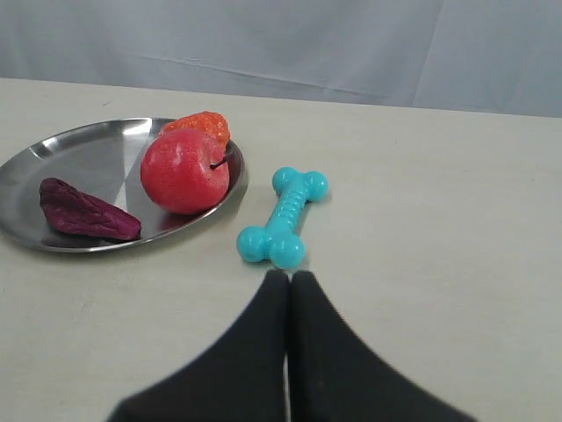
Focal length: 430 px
What's the depth of the bone located at <284, 217> in this frame, in millimetres?
390
2200 millimeters — is the spot at pixel <360, 50> closer than that to the camera? Return a boolean.
true
how far is the spot at pixel <212, 352> from the bone located at <284, 217> in real life
Use millimetres.
316
i need the depth for the spot at pixel <212, 352>
Use millimetres.
74
Estimate the real-world distance between the spot at pixel <450, 359> and the spot at pixel <360, 50>. Use millimetres.
833
How far away from the viewer does the spot at pixel <450, 359> sit, in millimetres?
298
